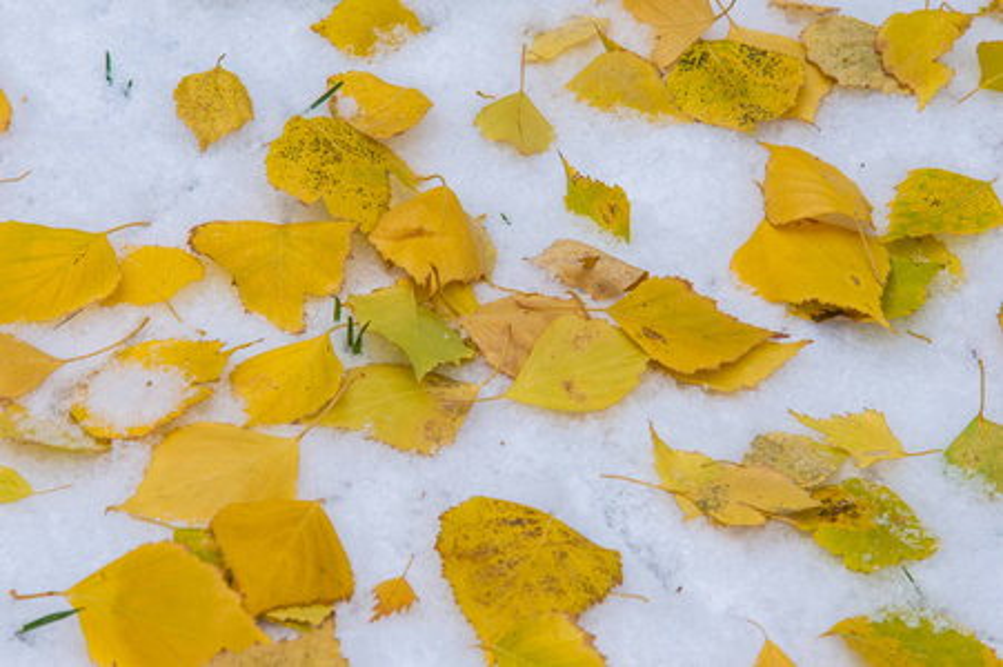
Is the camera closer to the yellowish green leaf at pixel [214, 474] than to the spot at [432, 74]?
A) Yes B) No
A
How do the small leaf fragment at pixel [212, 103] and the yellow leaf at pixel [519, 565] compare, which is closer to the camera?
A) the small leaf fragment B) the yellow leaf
B
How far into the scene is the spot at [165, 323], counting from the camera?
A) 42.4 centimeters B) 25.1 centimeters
A
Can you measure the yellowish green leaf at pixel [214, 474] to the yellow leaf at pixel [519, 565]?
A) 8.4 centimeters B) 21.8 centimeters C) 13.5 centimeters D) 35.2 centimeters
A
